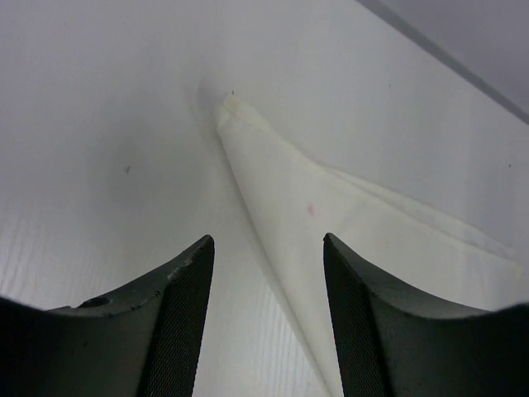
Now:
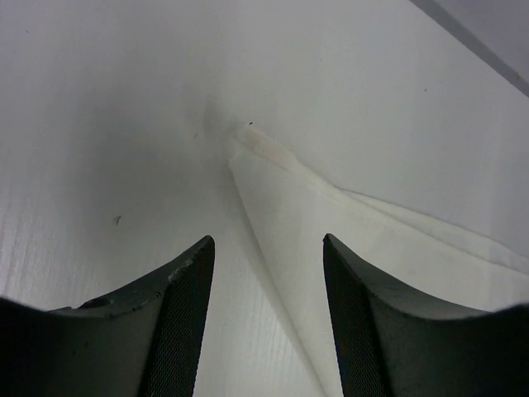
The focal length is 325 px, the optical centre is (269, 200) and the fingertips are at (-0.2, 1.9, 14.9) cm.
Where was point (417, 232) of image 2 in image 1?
[389, 207]
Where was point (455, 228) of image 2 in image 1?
[426, 207]
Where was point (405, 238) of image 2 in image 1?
[378, 212]
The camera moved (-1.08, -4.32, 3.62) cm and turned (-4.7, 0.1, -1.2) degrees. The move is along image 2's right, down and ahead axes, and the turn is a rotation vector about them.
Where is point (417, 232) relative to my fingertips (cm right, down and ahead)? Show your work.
Same point in image 1: (389, 207)
Lens distortion: small
Corrected for the turn = (389, 207) rotated by (4.7, -0.1, 1.2) degrees = (389, 183)
Shift in y = 183 − 232 = -49 px
Pixels from centre = 183 − 200 = -17 px
Depth = (focal length × move down − pixels from centre × move ahead) / shift = (325 × (-4.32) − (-17) × 3.62) / (-49) = (-1404 − (-61.54)) / (-49) = -1342.46 / (-49) = 27.4 cm
Right of the camera = (x − centre x) × depth / focal length = (417 − 269) × 27.4 / 325 = 12.5 cm
Down from the camera = (y − centre y) × depth / focal length = (232 − 200) × 27.4 / 325 = 2.7 cm
Offset = (right, down, depth) − fingertips = (12.5, 2.7, 27.4) − (-0.2, 1.9, 14.9) = (12.7, 0.8, 12.5) cm
Between the fingers? no
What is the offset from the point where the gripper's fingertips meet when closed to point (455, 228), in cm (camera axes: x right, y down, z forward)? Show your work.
Same point in image 1: (426, 207)
Lens distortion: small
Corrected for the turn = (426, 207) rotated by (4.7, -0.1, 1.2) degrees = (426, 184)
Shift in y = 184 − 228 = -44 px
Pixels from centre = 184 − 200 = -16 px
Depth = (focal length × move down − pixels from centre × move ahead) / shift = (325 × (-4.32) − (-16) × 3.62) / (-44) = (-1404 − (-57.92)) / (-44) = -1346.08 / (-44) = 30.6 cm
Right of the camera ≈ 17.8 cm
Down from the camera ≈ 2.7 cm
Offset = (right, down, depth) − fingertips = (17.8, 2.7, 30.6) − (-0.2, 1.9, 14.9) = (18.0, 0.8, 15.7) cm
Between the fingers? no
